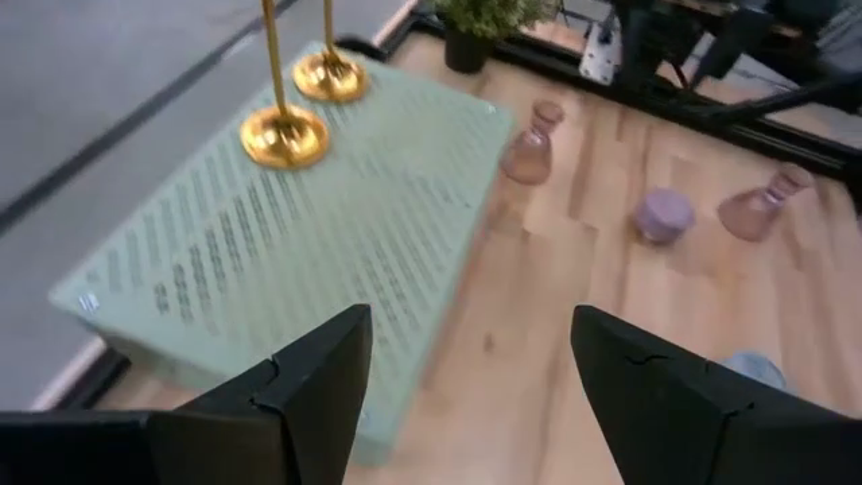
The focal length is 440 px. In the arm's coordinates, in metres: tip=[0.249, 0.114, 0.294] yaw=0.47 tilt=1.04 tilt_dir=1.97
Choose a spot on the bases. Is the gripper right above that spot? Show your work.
Bases: at (284, 135)
Spot straight below the gripper: below the image
Error right in the image ≈ -0.113 m
Error up in the image ≈ 0.227 m
Image right, in the arm's axes = (cos(yaw), sin(yaw)) = (cos(0.47), sin(0.47)) = (0.892, 0.453)
Image up, in the arm's axes = (-sin(yaw), cos(yaw)) = (-0.453, 0.892)
Move = error right × image right + error up × image up = -0.113 × (0.892, 0.453) + 0.227 × (-0.453, 0.892) = (-0.204, 0.151) m
New position = tip + move = (0.249, 0.114) + (-0.204, 0.151) = (0.045, 0.265) m
Distance to move = √((-0.204)² + 0.151²) = 0.254 m
Lined up (within 0.02 m)? 0.254 ≥ 0.02, so no
